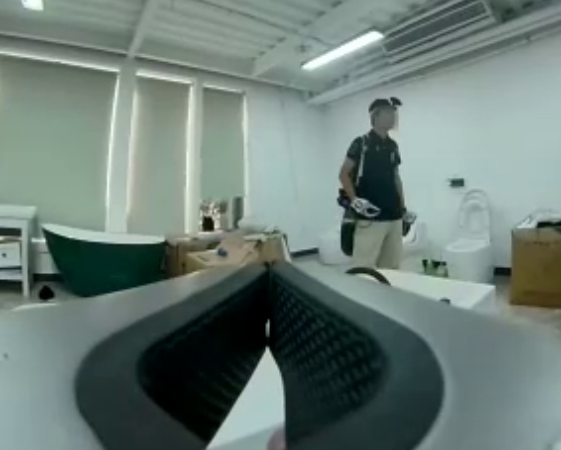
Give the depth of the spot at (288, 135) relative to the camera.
Roughly 410.1 cm.
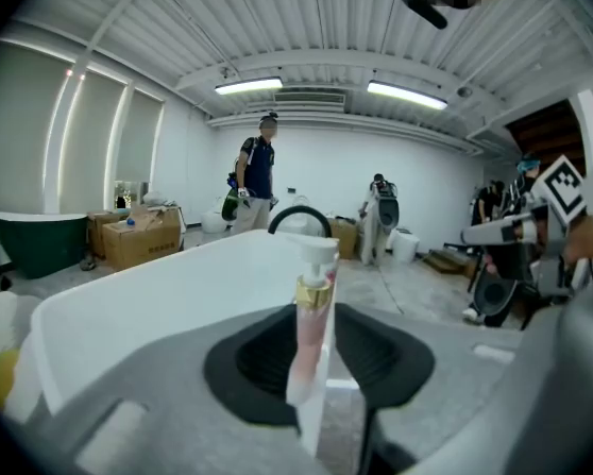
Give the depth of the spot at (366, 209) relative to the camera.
Roughly 232.8 cm.
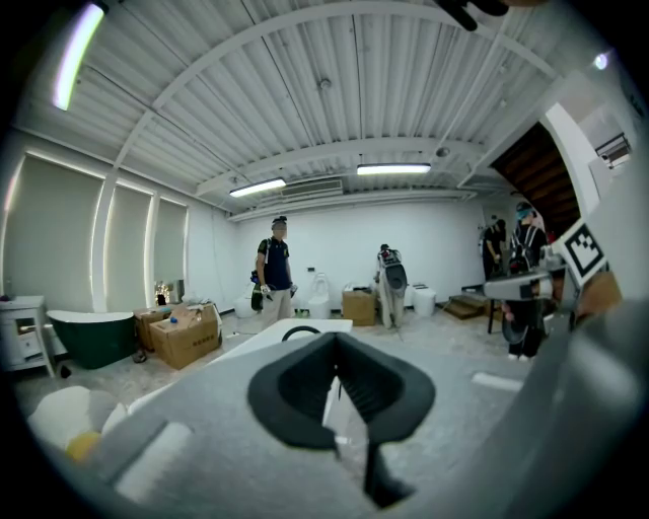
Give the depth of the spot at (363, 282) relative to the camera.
Roughly 308.3 cm.
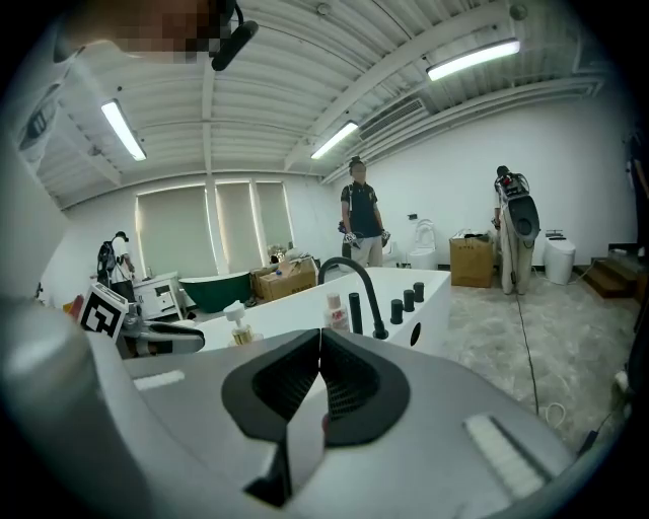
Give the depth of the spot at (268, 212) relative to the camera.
Roughly 315.9 cm.
